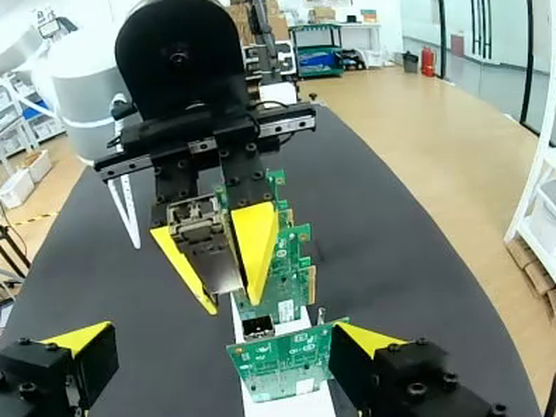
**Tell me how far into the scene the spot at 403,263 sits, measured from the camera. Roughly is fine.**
Somewhere near 13 in.

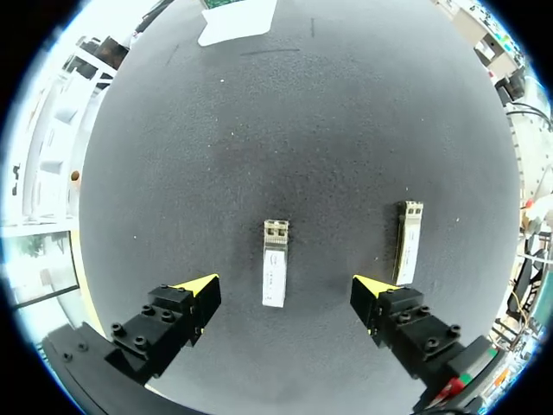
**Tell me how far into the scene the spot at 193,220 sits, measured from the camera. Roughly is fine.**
Somewhere near 5 in.

